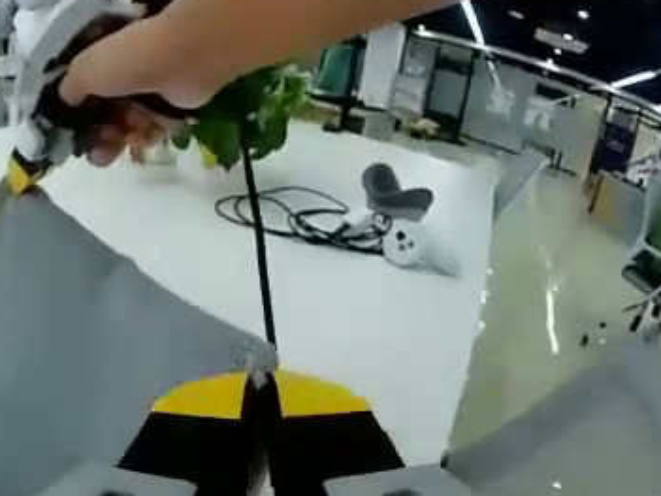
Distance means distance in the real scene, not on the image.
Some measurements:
From the point at 68,72 to the point at 57,27 it is 3.3 centimeters.
Between the point at 605,142 and the point at 172,406, the one that comes first in depth is the point at 172,406.
The actual distance between the point at 605,142 and the point at 168,223 is close to 657.7 centimeters.
